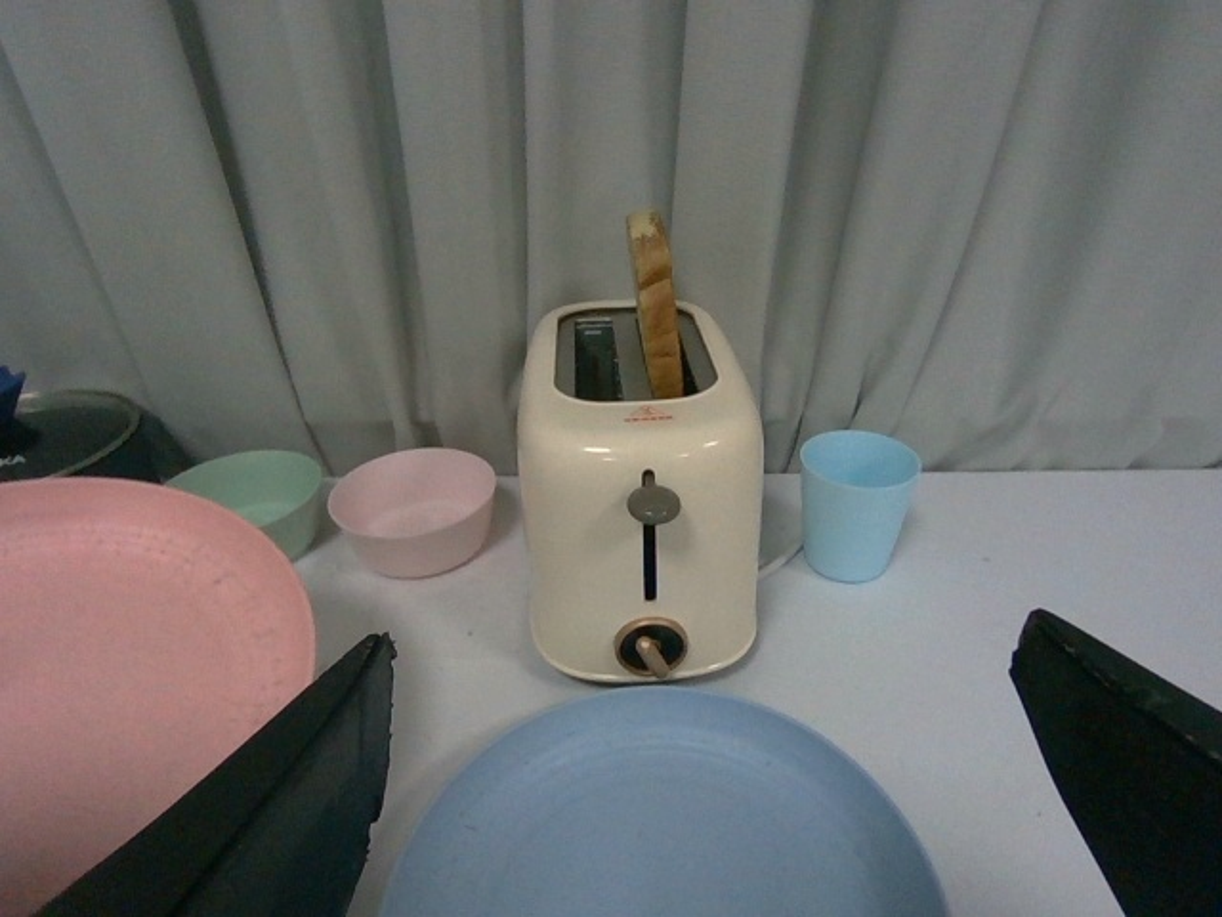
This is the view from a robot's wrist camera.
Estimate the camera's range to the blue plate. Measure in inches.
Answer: 13.8 inches.
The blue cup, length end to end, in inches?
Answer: 3.9 inches.
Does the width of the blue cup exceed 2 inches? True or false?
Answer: True.
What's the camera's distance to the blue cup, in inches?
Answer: 17.8 inches.
